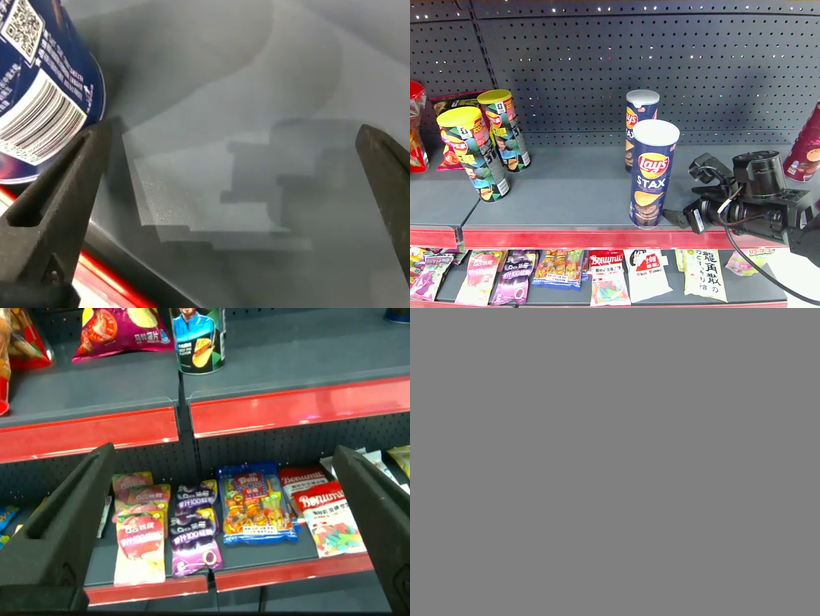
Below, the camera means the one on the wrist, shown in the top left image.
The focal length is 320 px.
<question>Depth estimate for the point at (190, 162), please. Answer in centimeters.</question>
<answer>Roughly 13.0 centimeters.</answer>
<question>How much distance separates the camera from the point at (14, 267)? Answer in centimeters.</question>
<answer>Roughly 6.5 centimeters.</answer>
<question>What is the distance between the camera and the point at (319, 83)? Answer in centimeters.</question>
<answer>Roughly 14.2 centimeters.</answer>
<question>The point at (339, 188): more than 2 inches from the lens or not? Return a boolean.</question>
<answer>True</answer>
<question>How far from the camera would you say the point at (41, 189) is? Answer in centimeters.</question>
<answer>Roughly 8.9 centimeters.</answer>
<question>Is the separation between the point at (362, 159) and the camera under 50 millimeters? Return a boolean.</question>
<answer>False</answer>
